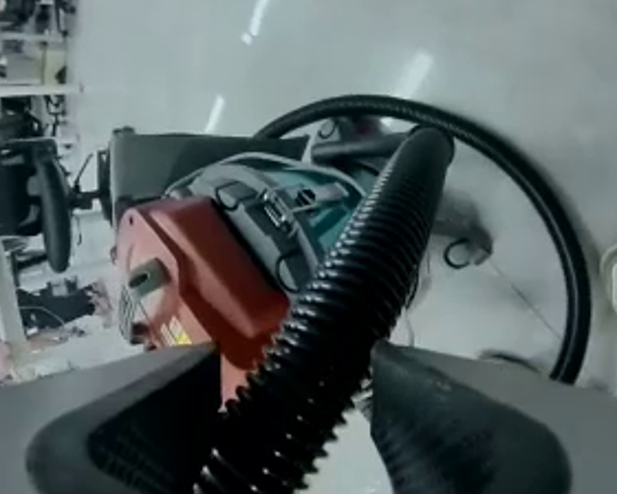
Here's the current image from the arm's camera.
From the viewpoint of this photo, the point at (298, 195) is 360 mm away.
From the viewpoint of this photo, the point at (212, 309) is 322 mm away.
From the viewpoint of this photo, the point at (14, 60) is 2184 mm away.
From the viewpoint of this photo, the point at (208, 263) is 322 mm away.
